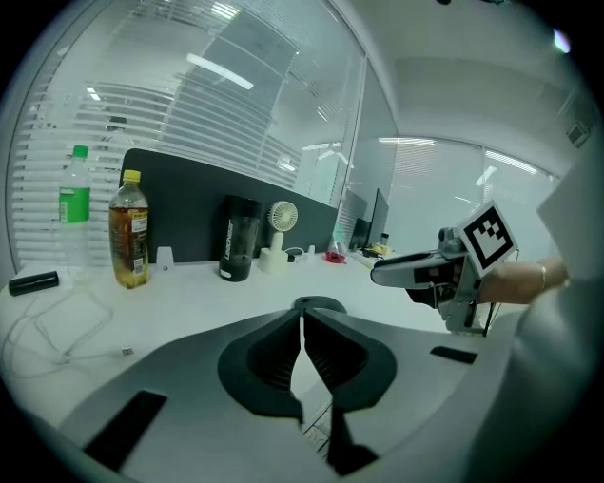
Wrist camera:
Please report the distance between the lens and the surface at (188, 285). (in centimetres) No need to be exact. 24 centimetres
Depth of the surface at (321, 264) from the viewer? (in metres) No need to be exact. 0.60 metres
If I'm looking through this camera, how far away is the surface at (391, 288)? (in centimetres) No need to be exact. 50 centimetres
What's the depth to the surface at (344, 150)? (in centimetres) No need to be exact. 73 centimetres
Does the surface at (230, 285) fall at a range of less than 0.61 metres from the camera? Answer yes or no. Yes
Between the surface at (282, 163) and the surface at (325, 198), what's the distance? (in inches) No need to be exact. 13 inches
